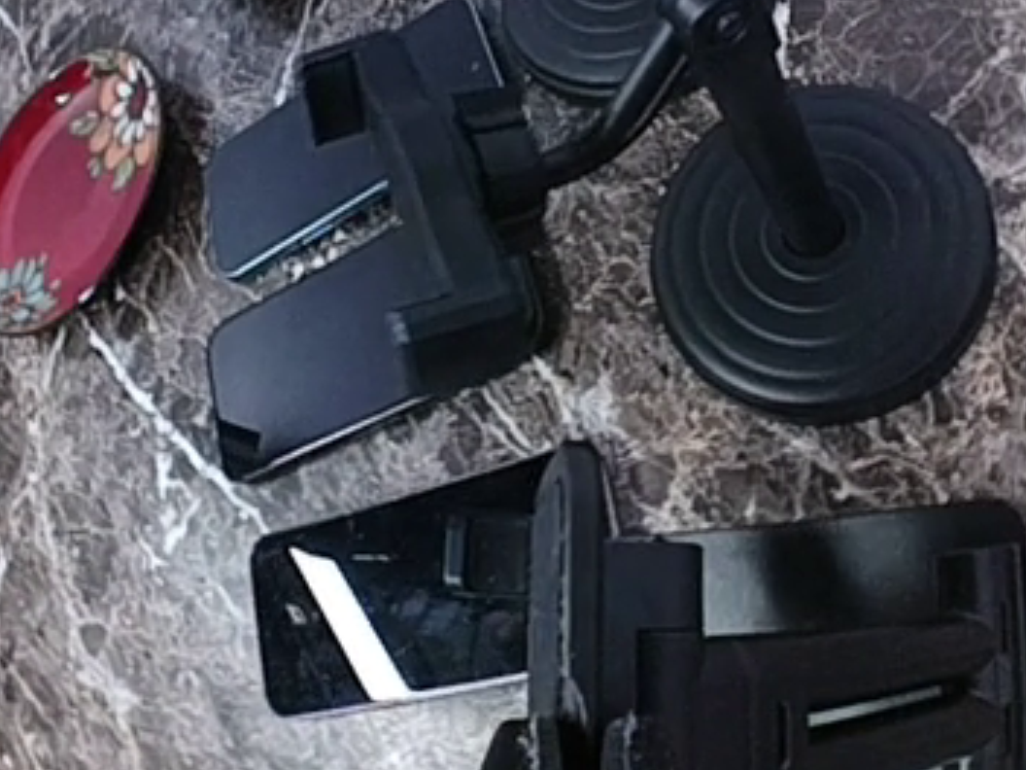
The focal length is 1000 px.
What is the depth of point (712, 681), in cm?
10.2
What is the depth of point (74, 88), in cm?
48.9
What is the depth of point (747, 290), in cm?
30.4
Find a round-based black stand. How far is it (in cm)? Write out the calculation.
Location: (820, 339)
Edges: (654, 256), (995, 256)
Apparent span = 995 - 654 = 341 px
Actual span ≈ 10.8 cm
Depth = focal length · actual span / apparent span = 1000 · 10.8 / 341 = 31.7 cm
